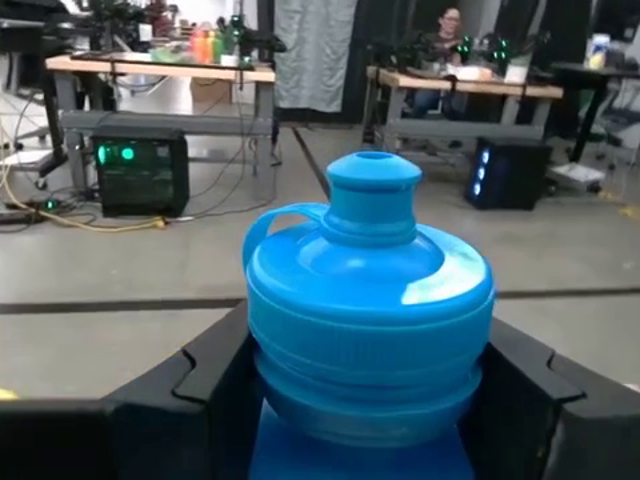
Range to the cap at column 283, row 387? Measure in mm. about 75 mm
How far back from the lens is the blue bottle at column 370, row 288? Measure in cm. about 7.3 cm
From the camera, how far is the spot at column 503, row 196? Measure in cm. about 318.2 cm
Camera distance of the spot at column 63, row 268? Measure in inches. about 78.9 in
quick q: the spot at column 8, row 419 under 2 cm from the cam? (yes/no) no
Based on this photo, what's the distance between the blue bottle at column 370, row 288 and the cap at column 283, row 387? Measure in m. about 0.023 m
